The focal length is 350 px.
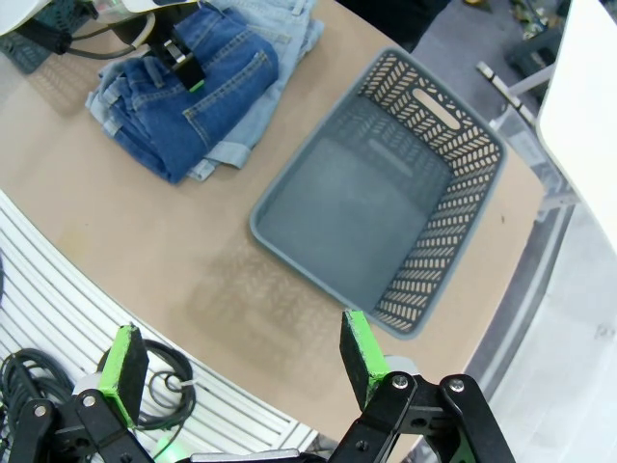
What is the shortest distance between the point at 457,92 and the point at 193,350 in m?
1.774

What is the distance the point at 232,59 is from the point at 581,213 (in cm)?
211.1

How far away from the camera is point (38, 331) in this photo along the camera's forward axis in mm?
492

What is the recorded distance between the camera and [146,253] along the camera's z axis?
0.424m

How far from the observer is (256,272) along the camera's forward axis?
0.455 m

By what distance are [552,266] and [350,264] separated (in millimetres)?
1745

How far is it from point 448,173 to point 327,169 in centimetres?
20.4

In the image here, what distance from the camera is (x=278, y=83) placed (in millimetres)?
459

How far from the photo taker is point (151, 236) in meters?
0.428

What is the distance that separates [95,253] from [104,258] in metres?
0.015

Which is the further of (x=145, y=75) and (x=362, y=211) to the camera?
(x=362, y=211)

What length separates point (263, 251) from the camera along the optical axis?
1.502ft

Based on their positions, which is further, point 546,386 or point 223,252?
point 546,386

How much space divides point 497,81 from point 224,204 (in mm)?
1914

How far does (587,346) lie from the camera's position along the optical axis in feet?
3.692

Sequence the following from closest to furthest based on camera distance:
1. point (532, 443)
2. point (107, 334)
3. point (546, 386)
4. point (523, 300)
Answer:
point (107, 334) → point (532, 443) → point (546, 386) → point (523, 300)

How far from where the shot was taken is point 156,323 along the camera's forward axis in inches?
16.51

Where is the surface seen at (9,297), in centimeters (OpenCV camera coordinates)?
(-57.3, 11.1, 48.1)

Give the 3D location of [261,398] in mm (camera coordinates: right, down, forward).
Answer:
(-65, 218, 442)

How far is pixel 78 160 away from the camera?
1.346 feet

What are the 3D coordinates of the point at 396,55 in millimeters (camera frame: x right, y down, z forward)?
(112, -236, 397)

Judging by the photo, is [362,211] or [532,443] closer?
[362,211]

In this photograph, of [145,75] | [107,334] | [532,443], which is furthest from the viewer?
[532,443]
